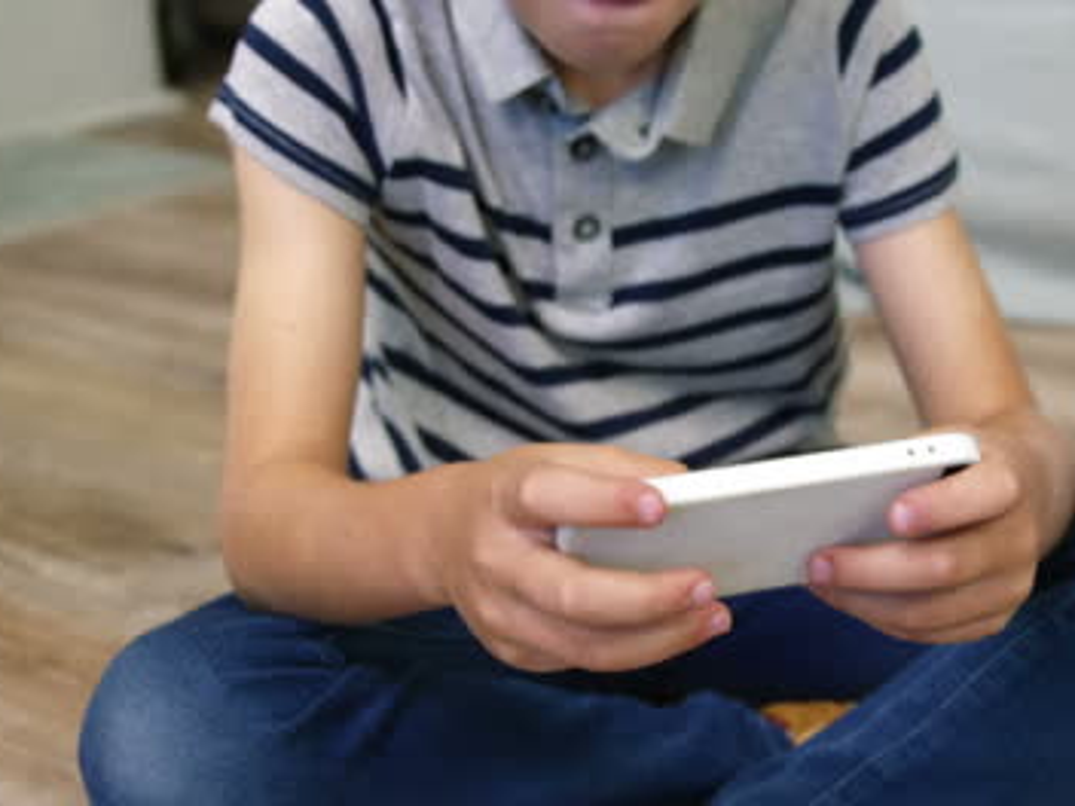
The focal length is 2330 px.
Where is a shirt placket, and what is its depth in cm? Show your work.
Pixel: (584, 221)
Edge pixels: (581, 129), (584, 306)
Size in the image = √((584 − 581)² + (306 − 129)²) = 177 px
Actual size ≈ 7.4 cm
Distance from the camera = focal length × actual size ÷ size in the image = 2330 × 7.4 ÷ 177 = 97.4 cm
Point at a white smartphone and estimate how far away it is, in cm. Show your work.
Pixel: (774, 511)
Edge pixels: (563, 551), (978, 456)
Size in the image = √((978 − 563)² + (551 − 456)²) = 426 px
Actual size ≈ 13.9 cm
Distance from the camera = focal length × actual size ÷ size in the image = 2330 × 13.9 ÷ 426 = 76.0 cm
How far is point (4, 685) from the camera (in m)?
1.221
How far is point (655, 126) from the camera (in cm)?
96.1
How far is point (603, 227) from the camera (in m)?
0.975
